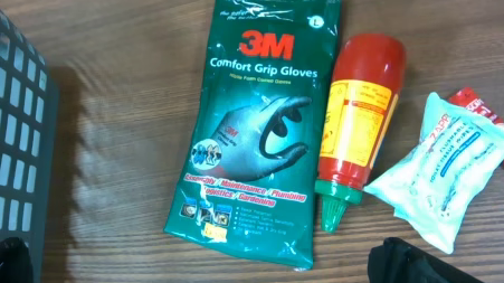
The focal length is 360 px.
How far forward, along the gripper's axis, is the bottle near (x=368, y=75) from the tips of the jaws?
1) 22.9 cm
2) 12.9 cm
1) 22.9 cm
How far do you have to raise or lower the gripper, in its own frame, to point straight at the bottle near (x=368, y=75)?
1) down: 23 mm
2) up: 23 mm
1) down: 23 mm
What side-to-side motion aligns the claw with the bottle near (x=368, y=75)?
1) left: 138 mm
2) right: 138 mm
2) right: 138 mm
